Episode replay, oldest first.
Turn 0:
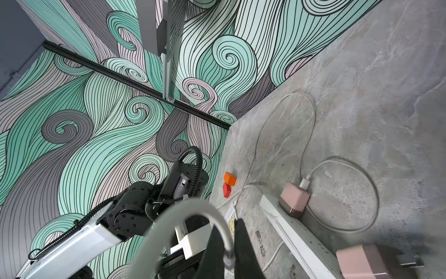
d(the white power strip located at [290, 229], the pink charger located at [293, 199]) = 0.048 m
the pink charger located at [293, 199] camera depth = 0.267 m
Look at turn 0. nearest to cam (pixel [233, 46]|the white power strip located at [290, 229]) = the white power strip located at [290, 229]
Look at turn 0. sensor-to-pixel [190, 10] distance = 0.437 m
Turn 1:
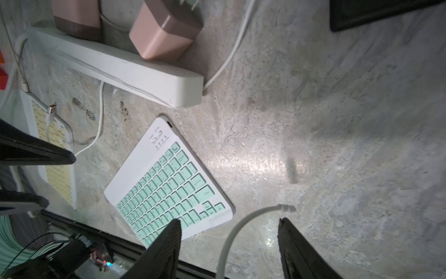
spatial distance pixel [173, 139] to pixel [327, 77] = 0.168 m
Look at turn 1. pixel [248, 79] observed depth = 0.142 m
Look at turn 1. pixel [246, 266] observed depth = 0.227 m
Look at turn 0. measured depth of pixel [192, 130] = 0.925 m
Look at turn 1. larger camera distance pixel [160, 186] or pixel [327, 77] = pixel [160, 186]
